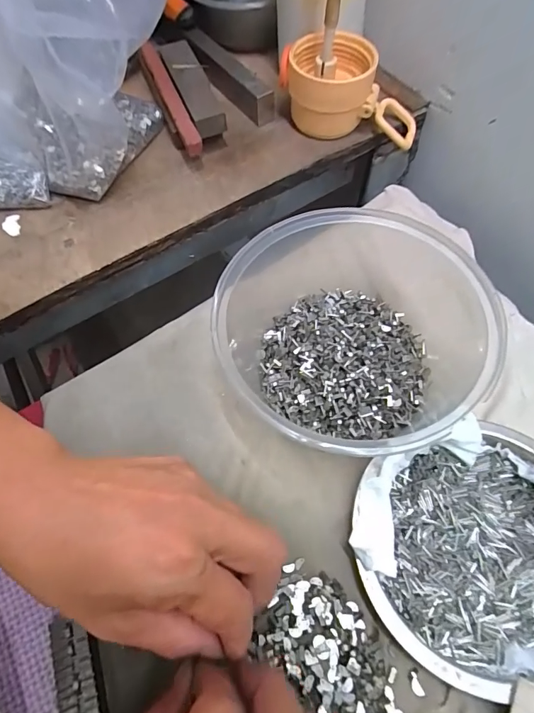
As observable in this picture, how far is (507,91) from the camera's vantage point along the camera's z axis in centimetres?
32.0

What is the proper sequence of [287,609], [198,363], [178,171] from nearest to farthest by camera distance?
[287,609] < [198,363] < [178,171]

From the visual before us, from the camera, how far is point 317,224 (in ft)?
0.776

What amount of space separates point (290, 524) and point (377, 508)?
0.048 metres

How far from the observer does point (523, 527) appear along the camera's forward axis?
0.214 meters

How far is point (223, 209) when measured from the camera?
11.90 inches

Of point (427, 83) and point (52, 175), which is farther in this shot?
point (427, 83)

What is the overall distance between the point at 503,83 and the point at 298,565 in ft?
1.215

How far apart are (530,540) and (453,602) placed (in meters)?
0.053

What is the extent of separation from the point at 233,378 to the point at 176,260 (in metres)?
0.178

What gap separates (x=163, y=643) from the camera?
17.3cm

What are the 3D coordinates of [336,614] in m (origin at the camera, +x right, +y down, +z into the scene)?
(0.035, 0.127, 0.203)

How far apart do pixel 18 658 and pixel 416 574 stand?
0.203 m

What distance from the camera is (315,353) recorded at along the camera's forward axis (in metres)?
0.252

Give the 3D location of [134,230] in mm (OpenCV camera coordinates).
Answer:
(-95, -90, 294)

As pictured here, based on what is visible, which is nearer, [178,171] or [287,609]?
[287,609]

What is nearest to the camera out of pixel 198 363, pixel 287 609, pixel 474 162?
pixel 287 609

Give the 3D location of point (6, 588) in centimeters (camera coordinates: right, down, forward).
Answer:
(-14.0, 12.4, 22.0)

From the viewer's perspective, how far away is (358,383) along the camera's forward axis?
0.243 metres

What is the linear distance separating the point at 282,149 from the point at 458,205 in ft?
0.706

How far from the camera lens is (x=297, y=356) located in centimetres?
25.7

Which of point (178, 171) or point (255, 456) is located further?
point (178, 171)

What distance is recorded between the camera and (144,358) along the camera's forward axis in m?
0.285
